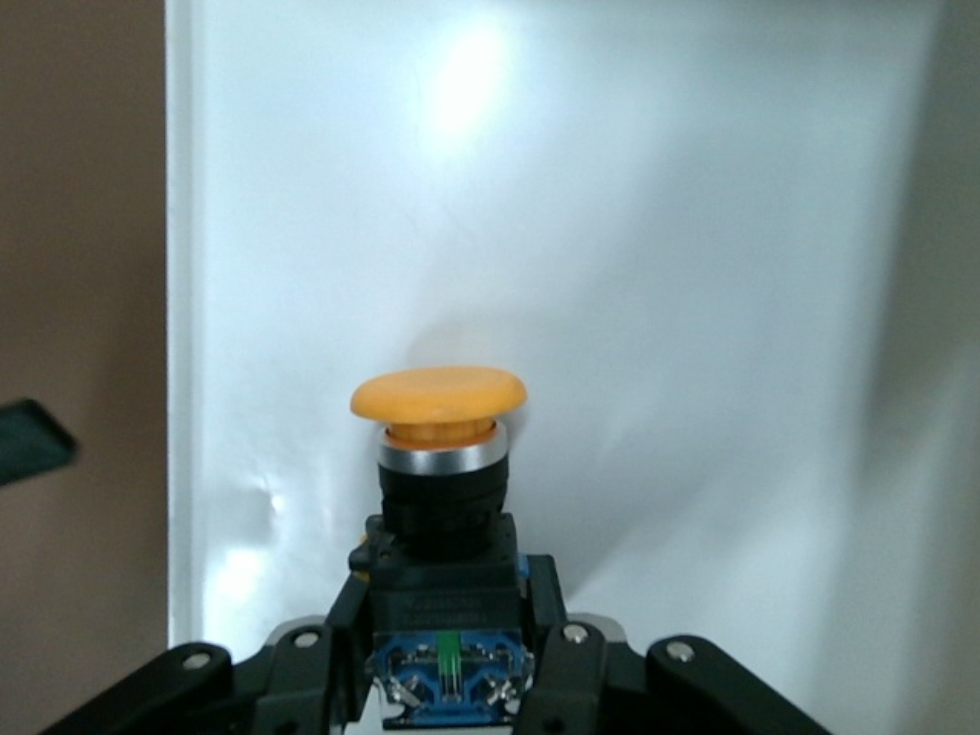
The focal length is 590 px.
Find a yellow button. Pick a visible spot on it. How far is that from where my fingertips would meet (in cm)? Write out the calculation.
Where the fingertips would meet: pixel (454, 585), depth ≈ 16.4 cm
Yellow button: pixel (434, 406), depth ≈ 12.8 cm
Ahead = object depth − fingertip depth = 12.8 − 16.4 = -3.6 cm
Right of the fingertips ≈ -0.2 cm
Down from the fingertips ≈ -5.2 cm
Straight-line distance = √(ahead² + right² + down²) = √((-3.6)² + (-0.2)² + (-5.2)²) = 6.3 cm
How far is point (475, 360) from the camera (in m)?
0.189
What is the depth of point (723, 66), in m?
0.176
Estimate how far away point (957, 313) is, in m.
0.183
